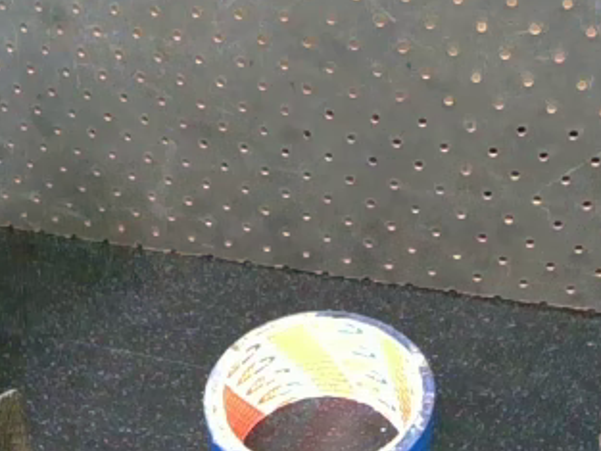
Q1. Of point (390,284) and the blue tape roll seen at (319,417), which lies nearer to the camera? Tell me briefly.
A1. It looks like the blue tape roll seen at (319,417) is nearer.

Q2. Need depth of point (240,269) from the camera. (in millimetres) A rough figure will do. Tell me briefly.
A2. The camera is 405 millimetres from point (240,269).

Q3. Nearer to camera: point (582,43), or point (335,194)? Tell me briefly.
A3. I'd say point (582,43).

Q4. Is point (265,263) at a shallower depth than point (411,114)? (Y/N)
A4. N

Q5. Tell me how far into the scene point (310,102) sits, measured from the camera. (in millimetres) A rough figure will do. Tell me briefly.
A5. Roughly 347 millimetres from the viewpoint.

